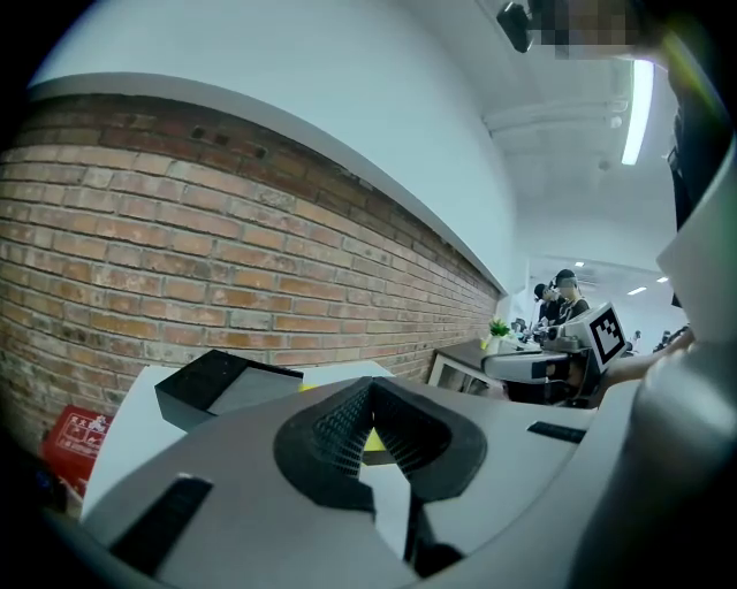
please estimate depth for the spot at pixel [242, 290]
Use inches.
It's about 16.0 in away.
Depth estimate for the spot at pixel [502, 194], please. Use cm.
Maybe 146.6 cm.
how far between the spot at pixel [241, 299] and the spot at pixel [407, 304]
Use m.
Roughly 0.697 m.
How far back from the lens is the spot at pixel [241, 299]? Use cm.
Estimated at 40.7 cm.
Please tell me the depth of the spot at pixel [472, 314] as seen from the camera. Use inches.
It's 62.4 in away.
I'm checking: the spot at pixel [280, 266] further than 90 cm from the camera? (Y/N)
N
